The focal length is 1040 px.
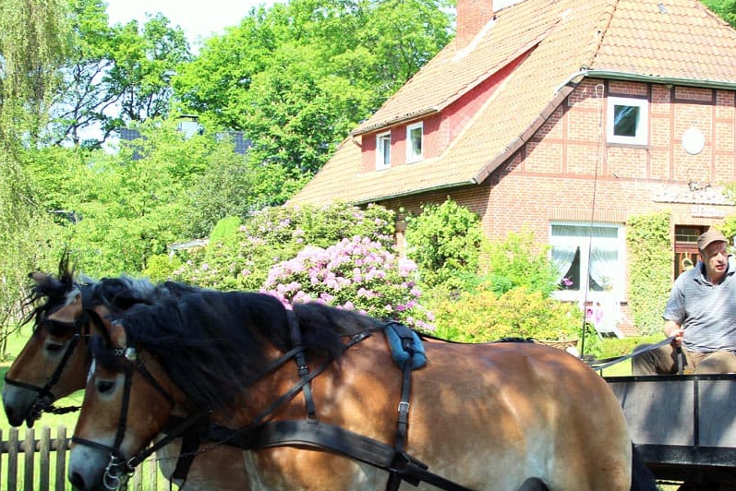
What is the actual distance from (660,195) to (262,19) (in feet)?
111

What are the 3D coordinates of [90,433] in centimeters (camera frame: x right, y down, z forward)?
(-118, 80, 446)

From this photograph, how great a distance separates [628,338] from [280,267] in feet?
38.8

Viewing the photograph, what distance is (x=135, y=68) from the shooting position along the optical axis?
58.3 m

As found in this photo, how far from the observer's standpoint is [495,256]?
21.7 m

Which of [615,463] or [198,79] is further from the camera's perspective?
[198,79]

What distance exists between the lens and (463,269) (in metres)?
23.3

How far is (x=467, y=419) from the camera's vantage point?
16.0 ft

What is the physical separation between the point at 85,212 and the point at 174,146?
5.88m

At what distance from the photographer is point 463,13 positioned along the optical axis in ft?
108

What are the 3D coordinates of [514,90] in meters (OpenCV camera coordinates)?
(3.72, -3.92, 26.49)

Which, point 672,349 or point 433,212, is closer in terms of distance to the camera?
point 672,349

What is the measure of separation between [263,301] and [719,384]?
9.15 feet

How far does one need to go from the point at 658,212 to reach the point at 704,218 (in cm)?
156

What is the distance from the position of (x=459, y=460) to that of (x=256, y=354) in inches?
41.8

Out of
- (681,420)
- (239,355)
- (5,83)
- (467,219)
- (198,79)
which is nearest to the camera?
(239,355)

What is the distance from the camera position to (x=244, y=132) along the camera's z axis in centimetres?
4768

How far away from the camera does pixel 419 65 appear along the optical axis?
47.1 meters

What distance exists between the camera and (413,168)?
27563 millimetres

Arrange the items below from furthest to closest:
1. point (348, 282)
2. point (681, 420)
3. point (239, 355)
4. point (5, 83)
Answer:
point (5, 83) → point (348, 282) → point (681, 420) → point (239, 355)

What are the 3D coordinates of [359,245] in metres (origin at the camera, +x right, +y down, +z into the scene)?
(-0.10, 0.00, 12.84)

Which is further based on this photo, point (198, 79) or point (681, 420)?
point (198, 79)

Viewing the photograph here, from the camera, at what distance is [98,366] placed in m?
4.51
